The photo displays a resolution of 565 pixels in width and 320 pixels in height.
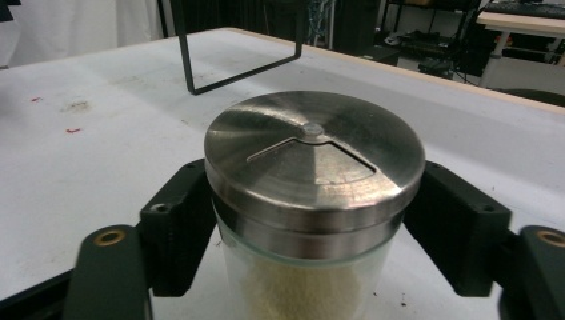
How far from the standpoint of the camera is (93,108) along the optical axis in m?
0.292

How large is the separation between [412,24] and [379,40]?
375 millimetres

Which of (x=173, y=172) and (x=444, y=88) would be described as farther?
(x=444, y=88)

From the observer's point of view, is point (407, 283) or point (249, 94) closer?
point (407, 283)

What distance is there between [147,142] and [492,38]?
8.783 ft

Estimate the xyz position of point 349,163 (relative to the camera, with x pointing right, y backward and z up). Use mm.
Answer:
(15, -65, -1)

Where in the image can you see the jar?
(309, 200)

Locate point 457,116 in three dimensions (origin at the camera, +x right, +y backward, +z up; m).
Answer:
(0.183, -0.300, 0.044)

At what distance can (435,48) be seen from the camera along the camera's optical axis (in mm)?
2569

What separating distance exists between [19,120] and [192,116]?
0.159 m

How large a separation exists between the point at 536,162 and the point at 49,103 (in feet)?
1.508

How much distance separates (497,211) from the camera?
0.213 feet

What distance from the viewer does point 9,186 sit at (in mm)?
196

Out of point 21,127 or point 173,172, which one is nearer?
point 173,172

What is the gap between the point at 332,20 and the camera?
7.286ft

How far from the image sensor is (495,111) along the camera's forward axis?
312 millimetres

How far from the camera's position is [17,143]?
238 mm

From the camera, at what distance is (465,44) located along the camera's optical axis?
89.90 inches
